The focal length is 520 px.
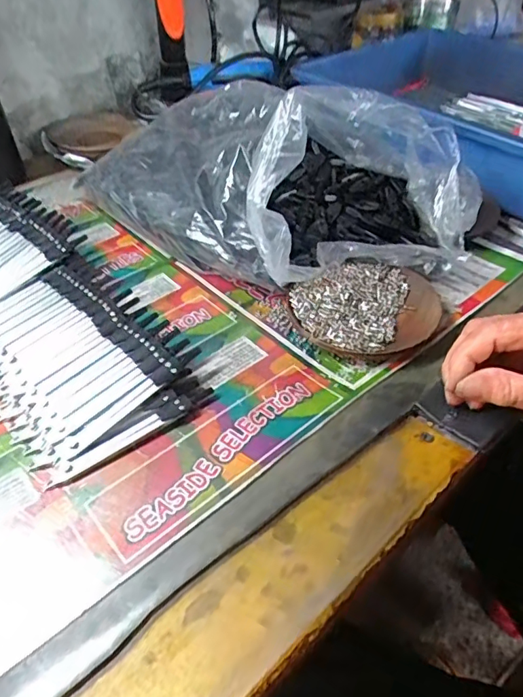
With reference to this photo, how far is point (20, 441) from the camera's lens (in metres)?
0.329

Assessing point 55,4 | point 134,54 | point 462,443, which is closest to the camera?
point 462,443

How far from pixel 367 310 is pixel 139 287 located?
199 mm

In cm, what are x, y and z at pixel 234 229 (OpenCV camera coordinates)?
(-2.2, -9.6, 41.6)

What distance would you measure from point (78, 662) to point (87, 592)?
3.2cm

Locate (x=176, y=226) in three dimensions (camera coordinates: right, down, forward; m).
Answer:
(-0.074, -0.105, 0.445)

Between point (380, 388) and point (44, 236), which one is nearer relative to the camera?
point (380, 388)

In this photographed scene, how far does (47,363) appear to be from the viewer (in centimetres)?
36.8

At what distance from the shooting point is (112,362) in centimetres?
36.2

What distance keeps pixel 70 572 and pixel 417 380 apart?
245mm

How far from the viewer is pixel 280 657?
0.238 meters

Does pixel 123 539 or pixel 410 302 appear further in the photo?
pixel 410 302

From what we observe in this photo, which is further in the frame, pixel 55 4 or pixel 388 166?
pixel 55 4

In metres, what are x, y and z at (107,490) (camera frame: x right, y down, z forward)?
(-0.091, 0.084, 0.305)

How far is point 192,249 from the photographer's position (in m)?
0.442

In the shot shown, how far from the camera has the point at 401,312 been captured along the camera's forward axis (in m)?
0.401

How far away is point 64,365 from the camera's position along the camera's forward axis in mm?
367

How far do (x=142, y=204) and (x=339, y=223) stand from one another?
18.4 centimetres

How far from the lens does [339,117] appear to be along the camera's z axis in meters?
0.418

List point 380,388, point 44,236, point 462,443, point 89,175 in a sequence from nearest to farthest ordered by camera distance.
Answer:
point 462,443 → point 380,388 → point 44,236 → point 89,175

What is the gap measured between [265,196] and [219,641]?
0.914 feet

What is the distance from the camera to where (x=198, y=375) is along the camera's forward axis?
37.2 cm
